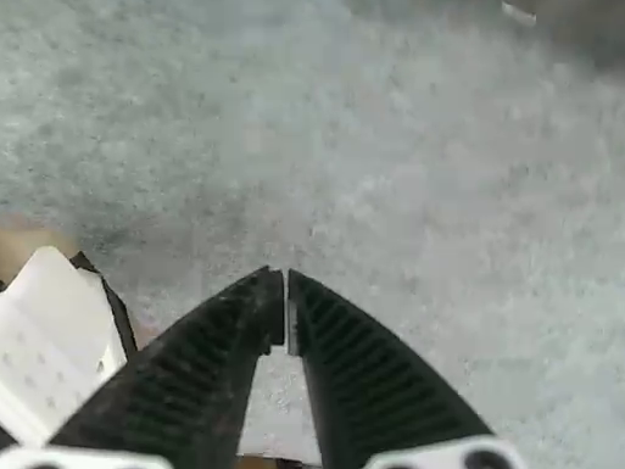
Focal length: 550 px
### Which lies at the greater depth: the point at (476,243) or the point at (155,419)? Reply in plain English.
Looks like the point at (476,243).

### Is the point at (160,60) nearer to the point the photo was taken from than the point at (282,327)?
no

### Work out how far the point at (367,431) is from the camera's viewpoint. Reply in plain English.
87 millimetres from the camera.

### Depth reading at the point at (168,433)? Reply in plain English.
About 86 millimetres.

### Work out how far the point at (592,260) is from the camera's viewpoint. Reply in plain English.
About 266 millimetres.

